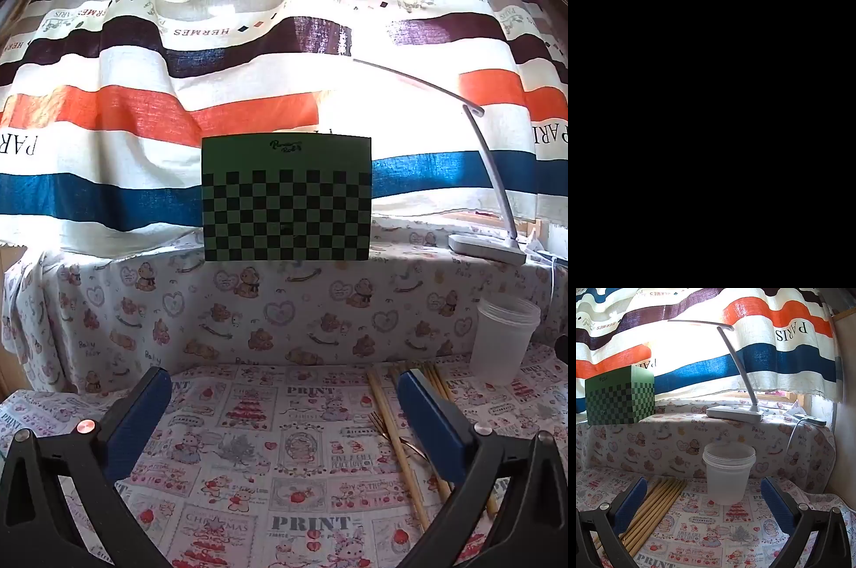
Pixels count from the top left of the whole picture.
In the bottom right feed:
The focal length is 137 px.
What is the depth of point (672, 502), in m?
0.242
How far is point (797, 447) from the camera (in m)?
0.292
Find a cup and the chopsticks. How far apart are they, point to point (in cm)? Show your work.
Cup: at (727, 474), depth ≈ 21.5 cm
Chopsticks: at (657, 508), depth ≈ 22.0 cm
Offset across the image ≈ 14.4 cm
Depth offset = 22.0 − 21.5 = 0.5 cm
Straight-line distance = √(offset across the image² + depth offset²) = √(14.4² + 0.5²) = 14.4 cm
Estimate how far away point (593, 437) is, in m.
0.314
